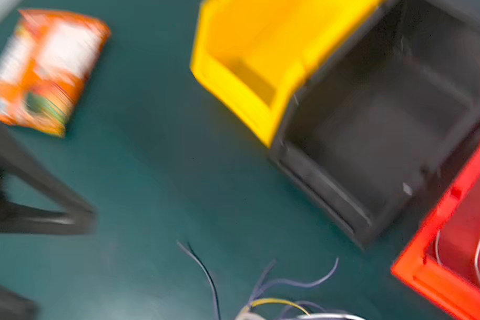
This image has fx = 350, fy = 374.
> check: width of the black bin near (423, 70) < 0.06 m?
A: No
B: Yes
A
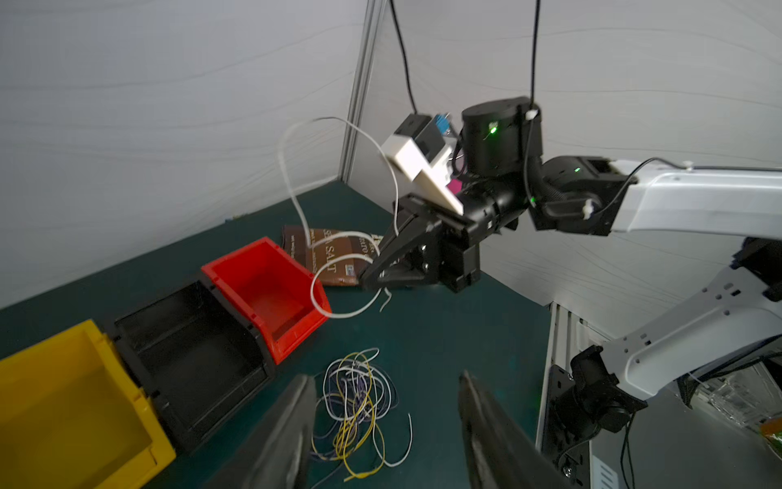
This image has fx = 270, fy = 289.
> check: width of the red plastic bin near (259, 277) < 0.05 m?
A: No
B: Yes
A
